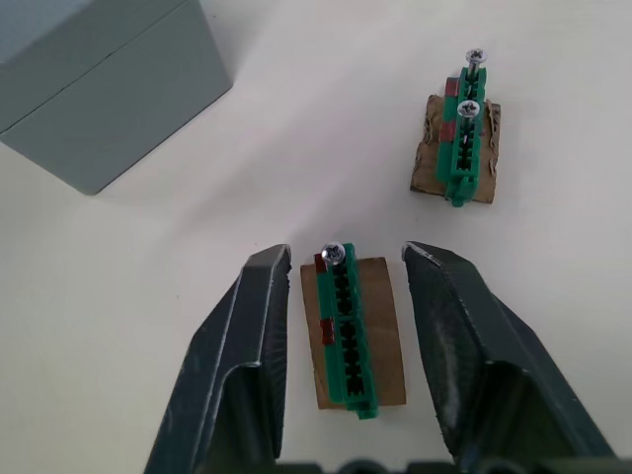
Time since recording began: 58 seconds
Q: Which of the green terminal block @ (347, 331) or point (229, 349) is the shorter distance from the camera?
A: point (229, 349)
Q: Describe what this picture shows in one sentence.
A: Dark gripper fingers reach over a white surface where green plastic parts with screws sit on pieces of brown cardboard, with a grey box-like object in the corner.
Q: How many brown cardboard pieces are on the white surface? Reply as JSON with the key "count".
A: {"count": 2}
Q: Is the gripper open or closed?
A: It is open.
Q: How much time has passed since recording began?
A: 58 seconds have passed since recording began.
